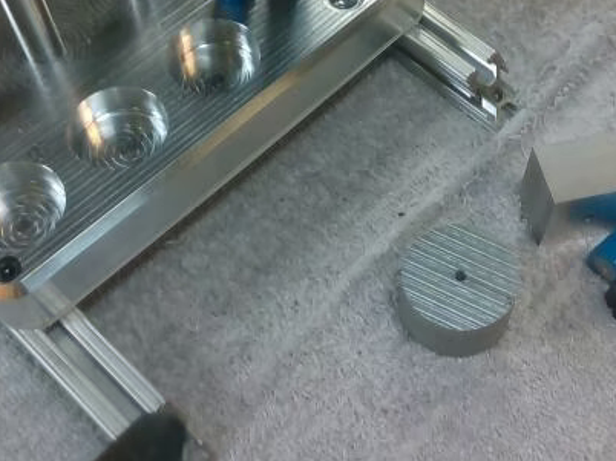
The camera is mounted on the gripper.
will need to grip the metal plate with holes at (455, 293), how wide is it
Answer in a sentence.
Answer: A grasp on the metal plate with holes at (455, 293) requires a jaw opening of about 0.046 m.
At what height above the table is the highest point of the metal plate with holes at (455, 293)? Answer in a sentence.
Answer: Measured up from the table, the highest point of the metal plate with holes at (455, 293) is at 0.028 m.
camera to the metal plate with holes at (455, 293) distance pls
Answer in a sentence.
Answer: The metal plate with holes at (455, 293) lies at roughly 0.382 m from the camera.
